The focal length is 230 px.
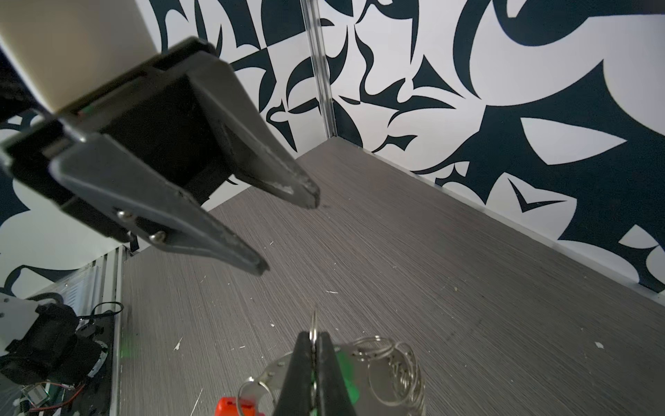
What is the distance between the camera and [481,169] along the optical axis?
18.58 inches

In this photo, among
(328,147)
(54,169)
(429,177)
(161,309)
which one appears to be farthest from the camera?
(328,147)

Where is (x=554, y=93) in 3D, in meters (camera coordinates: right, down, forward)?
(0.341, -0.158, 0.333)

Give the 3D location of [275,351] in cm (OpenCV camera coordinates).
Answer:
(-6.8, 21.3, 37.8)

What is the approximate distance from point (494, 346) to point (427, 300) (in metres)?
0.095

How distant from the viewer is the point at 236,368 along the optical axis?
0.373 meters

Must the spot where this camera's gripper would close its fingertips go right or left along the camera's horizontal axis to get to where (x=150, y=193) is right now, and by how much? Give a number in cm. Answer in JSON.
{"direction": "left", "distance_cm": 6.2}

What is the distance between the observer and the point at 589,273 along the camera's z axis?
0.355 m

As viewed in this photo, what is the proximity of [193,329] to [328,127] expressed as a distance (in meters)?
0.689

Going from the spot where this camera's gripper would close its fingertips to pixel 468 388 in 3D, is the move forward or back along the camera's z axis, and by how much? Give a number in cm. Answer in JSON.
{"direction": "forward", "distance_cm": 20.2}

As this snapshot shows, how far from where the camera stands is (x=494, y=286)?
1.218ft

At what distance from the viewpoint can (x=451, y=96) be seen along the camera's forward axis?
1.493 ft

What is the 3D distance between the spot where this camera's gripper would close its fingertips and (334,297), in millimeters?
338

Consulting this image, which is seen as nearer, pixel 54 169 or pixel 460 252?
pixel 54 169

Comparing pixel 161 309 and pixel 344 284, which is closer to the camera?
pixel 344 284

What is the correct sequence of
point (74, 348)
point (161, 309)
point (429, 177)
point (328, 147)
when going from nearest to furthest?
point (74, 348)
point (161, 309)
point (429, 177)
point (328, 147)

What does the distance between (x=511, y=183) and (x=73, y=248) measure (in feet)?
3.349

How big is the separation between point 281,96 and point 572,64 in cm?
62.7

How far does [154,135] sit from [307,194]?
77 millimetres

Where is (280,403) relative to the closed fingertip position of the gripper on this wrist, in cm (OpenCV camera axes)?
(-0.9, -0.4, -3.4)

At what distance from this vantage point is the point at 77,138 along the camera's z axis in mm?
92

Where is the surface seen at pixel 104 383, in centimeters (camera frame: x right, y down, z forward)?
(-36.4, 27.6, 39.6)

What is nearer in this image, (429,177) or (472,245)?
(472,245)

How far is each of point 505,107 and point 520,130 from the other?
43 mm

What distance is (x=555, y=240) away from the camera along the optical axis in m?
0.416

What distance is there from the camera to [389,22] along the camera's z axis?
48.7cm

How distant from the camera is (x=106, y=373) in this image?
40.7 centimetres
